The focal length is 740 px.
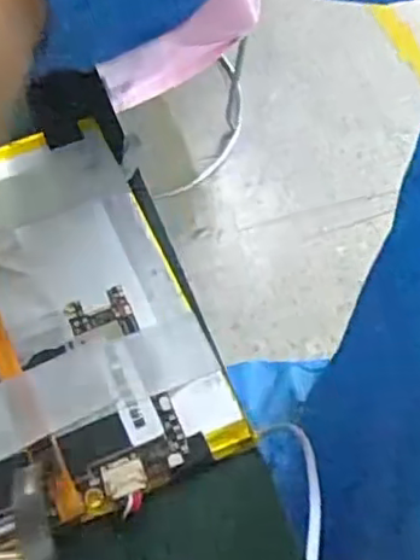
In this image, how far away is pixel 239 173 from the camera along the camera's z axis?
45.50 inches

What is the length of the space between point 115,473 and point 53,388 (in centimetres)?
3.0

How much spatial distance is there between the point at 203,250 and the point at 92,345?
83.0 centimetres

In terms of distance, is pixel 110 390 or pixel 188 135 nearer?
pixel 110 390

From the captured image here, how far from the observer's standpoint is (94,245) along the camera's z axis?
24.7cm

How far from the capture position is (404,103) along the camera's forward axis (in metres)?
1.20

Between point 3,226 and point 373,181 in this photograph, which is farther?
point 373,181

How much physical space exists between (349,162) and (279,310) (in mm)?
271

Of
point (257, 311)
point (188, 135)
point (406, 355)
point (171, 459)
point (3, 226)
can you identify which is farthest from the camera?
point (188, 135)

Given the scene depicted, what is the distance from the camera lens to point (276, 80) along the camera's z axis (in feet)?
3.91

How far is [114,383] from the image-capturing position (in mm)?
225

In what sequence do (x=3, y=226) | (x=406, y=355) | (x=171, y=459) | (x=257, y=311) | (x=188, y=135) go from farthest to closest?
(x=188, y=135)
(x=257, y=311)
(x=406, y=355)
(x=3, y=226)
(x=171, y=459)

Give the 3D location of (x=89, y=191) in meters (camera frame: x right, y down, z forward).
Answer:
(-0.042, -0.031, 0.255)

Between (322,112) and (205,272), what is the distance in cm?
36.2

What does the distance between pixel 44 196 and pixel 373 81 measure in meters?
1.06

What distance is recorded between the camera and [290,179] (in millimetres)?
1161

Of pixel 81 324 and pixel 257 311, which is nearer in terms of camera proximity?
pixel 81 324

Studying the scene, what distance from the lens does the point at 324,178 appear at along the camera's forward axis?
1.15 metres

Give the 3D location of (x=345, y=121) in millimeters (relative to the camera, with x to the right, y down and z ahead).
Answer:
(218, -255, 1205)

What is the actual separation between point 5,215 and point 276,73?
1.01m

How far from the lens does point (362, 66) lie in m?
1.21

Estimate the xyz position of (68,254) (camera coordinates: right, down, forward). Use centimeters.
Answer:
(-4.7, -0.8, 24.5)

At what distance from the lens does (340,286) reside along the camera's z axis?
1.05 metres
